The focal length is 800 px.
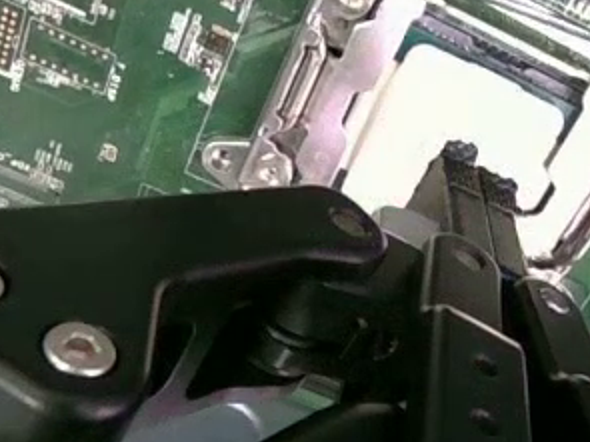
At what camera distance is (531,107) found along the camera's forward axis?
0.17 m

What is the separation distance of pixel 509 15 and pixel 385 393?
0.10 m

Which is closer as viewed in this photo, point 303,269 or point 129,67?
point 303,269

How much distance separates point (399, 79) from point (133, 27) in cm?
6.1

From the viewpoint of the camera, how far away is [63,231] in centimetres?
8.7

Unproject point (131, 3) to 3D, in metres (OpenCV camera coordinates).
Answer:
(-0.035, -0.048, 0.183)

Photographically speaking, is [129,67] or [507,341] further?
[129,67]

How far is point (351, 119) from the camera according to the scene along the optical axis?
0.591 feet

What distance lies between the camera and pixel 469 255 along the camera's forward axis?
0.12 m

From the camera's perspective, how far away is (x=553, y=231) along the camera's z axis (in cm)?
18.5

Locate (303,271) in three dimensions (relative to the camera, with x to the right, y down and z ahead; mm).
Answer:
(1, 7, 104)

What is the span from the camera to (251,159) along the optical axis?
0.19 meters

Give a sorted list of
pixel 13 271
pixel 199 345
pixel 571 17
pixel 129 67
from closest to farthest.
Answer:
pixel 13 271, pixel 199 345, pixel 571 17, pixel 129 67

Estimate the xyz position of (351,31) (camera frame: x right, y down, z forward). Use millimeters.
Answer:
(12, -41, 174)

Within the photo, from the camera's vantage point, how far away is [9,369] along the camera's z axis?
69 mm

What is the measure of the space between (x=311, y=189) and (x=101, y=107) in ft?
0.31

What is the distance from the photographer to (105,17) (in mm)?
185

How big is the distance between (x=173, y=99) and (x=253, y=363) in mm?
99

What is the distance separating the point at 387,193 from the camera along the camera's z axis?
0.19 meters

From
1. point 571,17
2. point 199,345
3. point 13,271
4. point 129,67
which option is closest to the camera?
point 13,271

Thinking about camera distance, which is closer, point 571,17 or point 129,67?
point 571,17

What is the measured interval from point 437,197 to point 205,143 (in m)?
0.07
